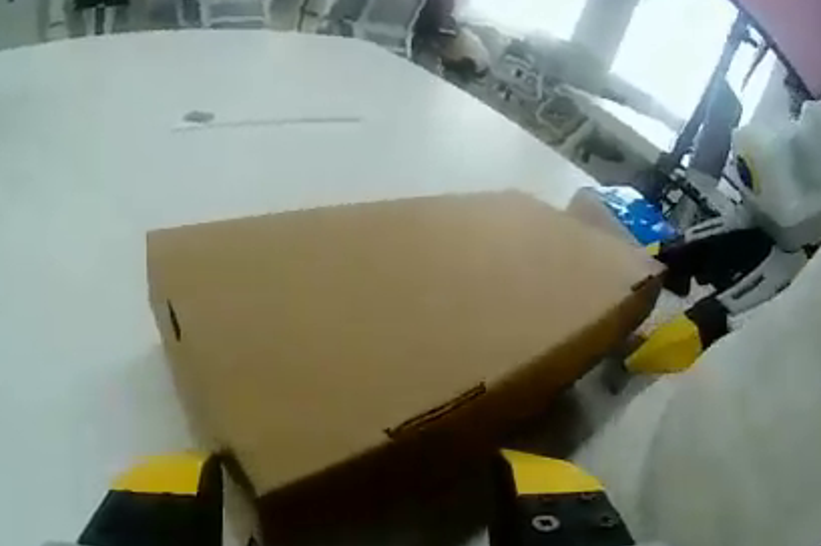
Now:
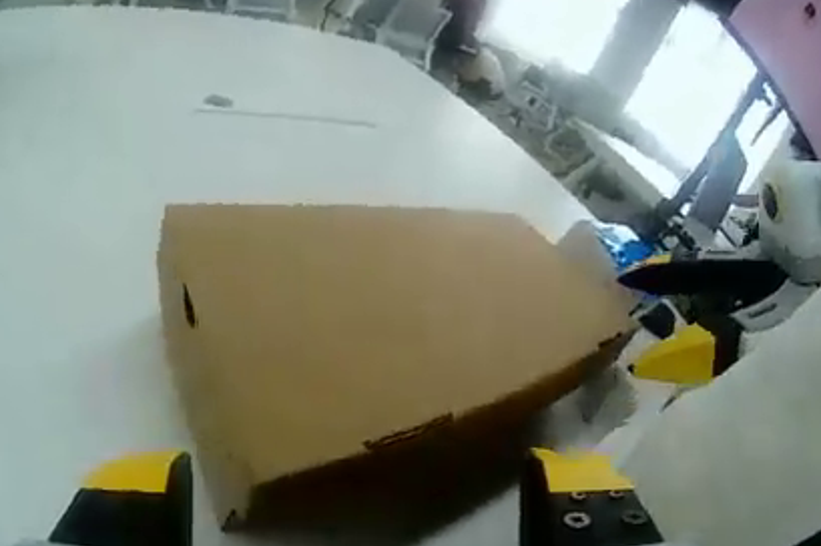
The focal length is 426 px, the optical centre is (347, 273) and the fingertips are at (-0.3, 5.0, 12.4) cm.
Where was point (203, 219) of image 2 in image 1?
[187, 240]
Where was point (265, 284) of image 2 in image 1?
[253, 301]
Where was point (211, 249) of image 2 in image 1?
[196, 268]
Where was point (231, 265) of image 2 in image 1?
[218, 281]
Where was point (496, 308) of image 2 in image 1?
[505, 293]
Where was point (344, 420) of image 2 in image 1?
[346, 422]
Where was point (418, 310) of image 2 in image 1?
[420, 308]
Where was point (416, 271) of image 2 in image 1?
[414, 267]
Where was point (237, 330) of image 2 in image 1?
[226, 344]
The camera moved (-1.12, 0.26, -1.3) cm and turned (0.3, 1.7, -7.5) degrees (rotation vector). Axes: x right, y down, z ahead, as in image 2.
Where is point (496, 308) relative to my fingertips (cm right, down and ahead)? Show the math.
Same point in image 1: (505, 293)
Lens distortion: small
With the camera's turn undone = (505, 293) rotated by (-0.3, -1.7, 7.5) degrees = (487, 314)
Parallax in x = 487 - 496 = -9 px, too small to triangulate
Depth by eye ≈ 23.9 cm
Right of the camera ≈ 8.8 cm
Down from the camera ≈ 2.0 cm
Offset = (right, down, depth) - fingertips = (8.8, 2.0, 23.9) - (-0.3, 5.0, 12.4) = (9.1, -3.0, 11.5) cm
Would the fingertips close on that exact spot? no
